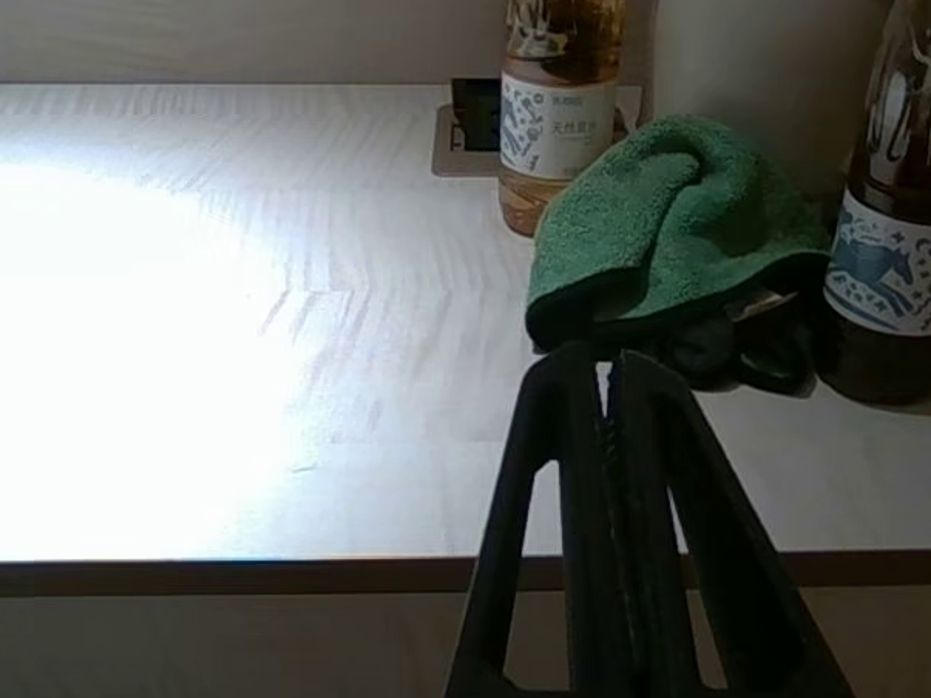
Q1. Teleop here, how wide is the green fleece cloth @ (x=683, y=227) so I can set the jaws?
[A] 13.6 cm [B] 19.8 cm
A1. [A]

